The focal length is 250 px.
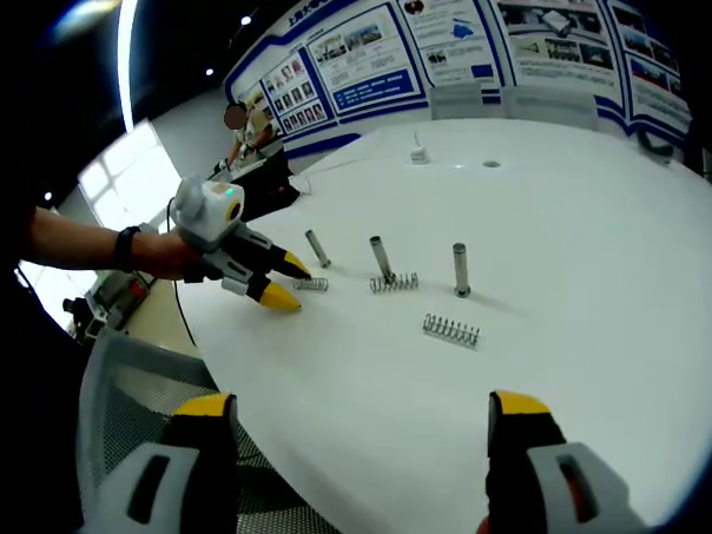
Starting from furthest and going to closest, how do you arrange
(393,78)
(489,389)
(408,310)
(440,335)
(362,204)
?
(393,78)
(362,204)
(408,310)
(440,335)
(489,389)

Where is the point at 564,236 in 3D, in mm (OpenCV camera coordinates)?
(260, -43, 229)

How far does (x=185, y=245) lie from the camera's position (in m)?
0.240

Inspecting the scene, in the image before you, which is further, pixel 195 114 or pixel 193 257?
pixel 195 114

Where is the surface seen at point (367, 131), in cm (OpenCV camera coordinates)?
(11.7, -155.9, 254.5)

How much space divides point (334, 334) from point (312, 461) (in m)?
0.131

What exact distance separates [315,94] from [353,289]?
3.141m

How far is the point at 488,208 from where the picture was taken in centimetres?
32.3

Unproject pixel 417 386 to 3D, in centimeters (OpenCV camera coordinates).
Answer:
(4.9, 9.5, 17.9)

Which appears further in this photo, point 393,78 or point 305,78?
point 305,78

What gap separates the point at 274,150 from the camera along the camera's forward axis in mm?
2290

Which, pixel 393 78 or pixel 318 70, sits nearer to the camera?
pixel 393 78

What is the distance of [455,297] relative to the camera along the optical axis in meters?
0.231

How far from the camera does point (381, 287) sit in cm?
28.0

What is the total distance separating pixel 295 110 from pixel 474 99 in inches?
96.31

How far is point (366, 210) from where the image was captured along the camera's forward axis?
0.439m

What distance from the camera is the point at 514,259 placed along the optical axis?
23.7 cm

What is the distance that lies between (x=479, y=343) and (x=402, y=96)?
2.507 meters

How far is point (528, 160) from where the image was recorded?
0.406m

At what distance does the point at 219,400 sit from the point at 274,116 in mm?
4098

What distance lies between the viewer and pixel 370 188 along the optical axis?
0.518 metres

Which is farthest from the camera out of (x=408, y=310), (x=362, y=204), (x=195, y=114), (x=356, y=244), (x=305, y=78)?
(x=195, y=114)

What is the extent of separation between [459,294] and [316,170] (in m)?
0.742
